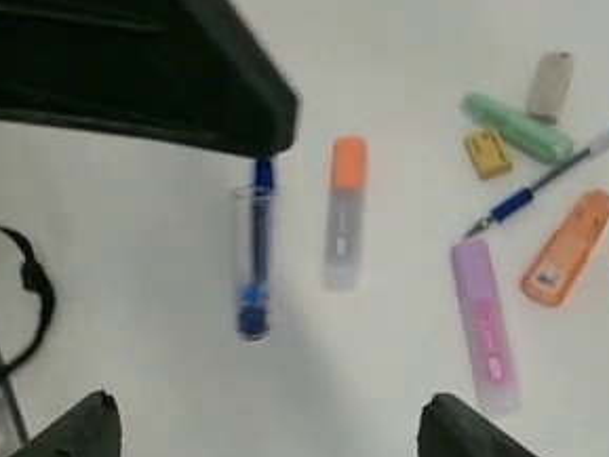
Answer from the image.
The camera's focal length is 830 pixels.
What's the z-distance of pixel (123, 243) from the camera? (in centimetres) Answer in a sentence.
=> It's about 62.3 centimeters away.
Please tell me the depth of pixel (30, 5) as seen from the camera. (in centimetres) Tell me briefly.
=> 18.4 centimeters, roughly.
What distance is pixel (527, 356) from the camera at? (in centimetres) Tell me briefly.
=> 50.5 centimeters from the camera.
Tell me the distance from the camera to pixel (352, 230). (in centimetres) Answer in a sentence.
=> It's about 57.4 centimeters away.
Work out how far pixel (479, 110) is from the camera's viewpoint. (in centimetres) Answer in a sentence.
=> I'd estimate 59.2 centimeters.
